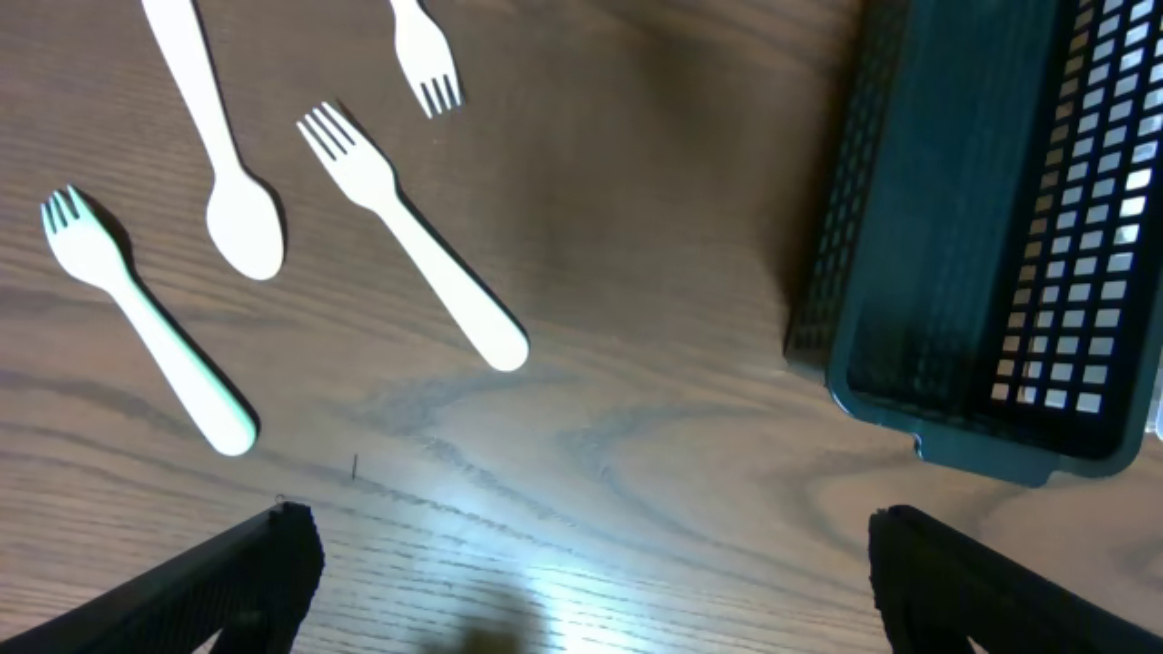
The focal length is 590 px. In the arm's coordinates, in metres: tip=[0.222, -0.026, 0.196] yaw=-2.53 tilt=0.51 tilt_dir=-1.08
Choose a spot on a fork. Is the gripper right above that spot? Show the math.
Fork: pixel (86, 251)
Spot straight below the gripper: (555, 413)
Offset right in the image ≈ -0.231 m
Offset up in the image ≈ 0.078 m
Image right, in the arm's axes = (cos(yaw), sin(yaw)) = (cos(-2.53), sin(-2.53)) = (-0.819, -0.574)
Image up, in the arm's axes = (-sin(yaw), cos(yaw)) = (0.574, -0.819)
Move = offset right * image right + offset up * image up = -0.231 * (-0.819, -0.574) + 0.078 * (0.574, -0.819) = (0.234, 0.069) m
Goal = tip + move = (0.222, -0.026) + (0.234, 0.069) = (0.456, 0.043) m
Distance to move = sqrt(0.234^2 + 0.069^2) = 0.244 m
Lined up (within 0.02 m)? 0.244 >= 0.02, so no
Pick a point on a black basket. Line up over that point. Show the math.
Black basket: pixel (978, 320)
Spot straight below the gripper: (555, 413)
Offset right in the image ≈ 0.221 m
Offset up in the image ≈ 0.051 m
Image right, in the arm's axes = (cos(yaw), sin(yaw)) = (cos(-2.53), sin(-2.53)) = (-0.819, -0.574)
Image up, in the arm's axes = (-sin(yaw), cos(yaw)) = (0.574, -0.819)
Move = offset right * image right + offset up * image up = 0.221 * (-0.819, -0.574) + 0.051 * (0.574, -0.819) = (-0.152, -0.169) m
Goal = tip + move = (0.222, -0.026) + (-0.152, -0.169) = (0.070, -0.195) m
Distance to move = sqrt((-0.152)^2 + (-0.169)^2) = 0.227 m
Lined up before the move (within 0.02 m)? 0.227 >= 0.02, so no
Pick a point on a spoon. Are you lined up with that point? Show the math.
Spoon: pixel (244, 224)
Spot straight below the gripper: (555, 413)
Offset right in the image ≈ -0.158 m
Offset up in the image ≈ 0.094 m
Image right, in the arm's axes = (cos(yaw), sin(yaw)) = (cos(-2.53), sin(-2.53)) = (-0.819, -0.574)
Image up, in the arm's axes = (-sin(yaw), cos(yaw)) = (0.574, -0.819)
Move = offset right * image right + offset up * image up = -0.158 * (-0.819, -0.574) + 0.094 * (0.574, -0.819) = (0.183, 0.014) m
Goal = tip + move = (0.222, -0.026) + (0.183, 0.014) = (0.405, -0.012) m
Distance to move = sqrt(0.183^2 + 0.014^2) = 0.184 m
Lined up (within 0.02 m)? 0.184 >= 0.02, so no
